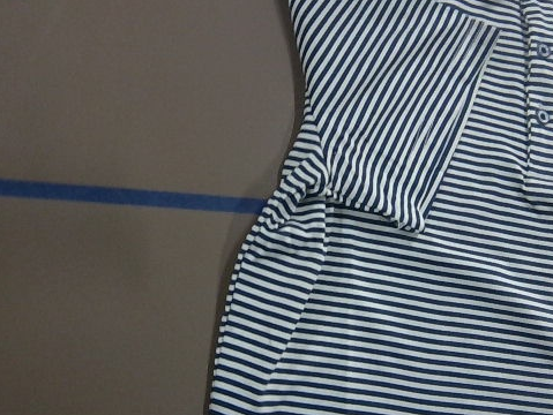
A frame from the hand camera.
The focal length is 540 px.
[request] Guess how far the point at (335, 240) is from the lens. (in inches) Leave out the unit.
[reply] 13.1
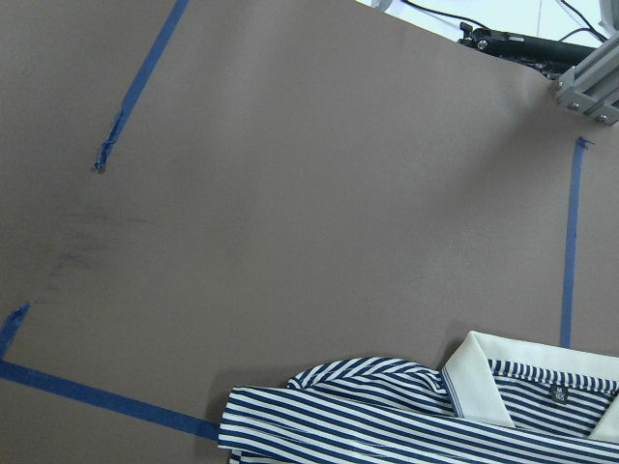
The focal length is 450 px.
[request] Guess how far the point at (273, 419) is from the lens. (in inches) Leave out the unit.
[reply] 11.7
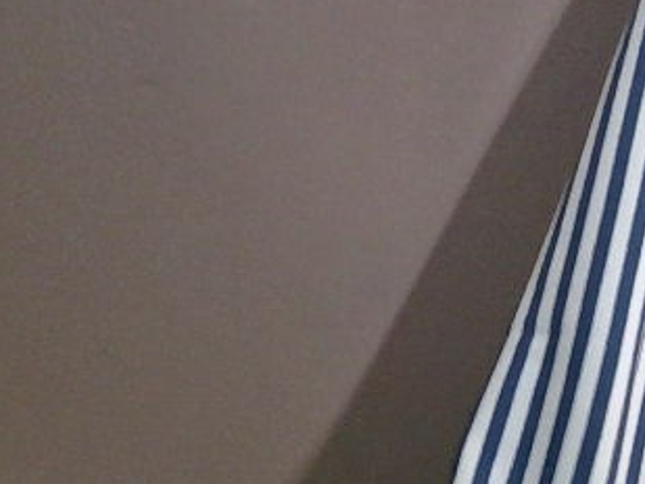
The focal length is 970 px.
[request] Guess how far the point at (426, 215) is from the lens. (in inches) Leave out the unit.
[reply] 9.4
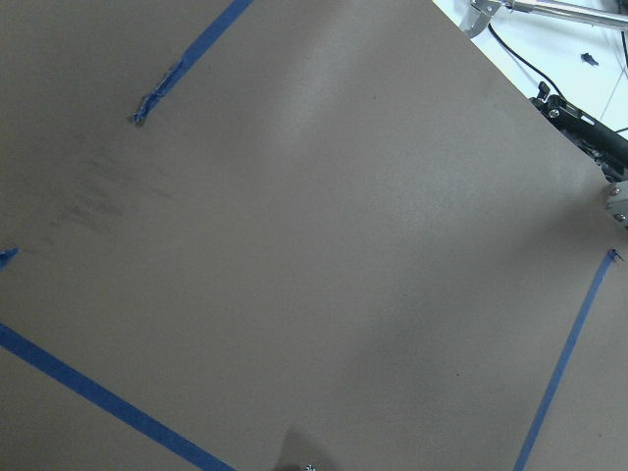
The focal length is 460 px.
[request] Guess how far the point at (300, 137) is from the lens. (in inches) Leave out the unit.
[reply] 13.3
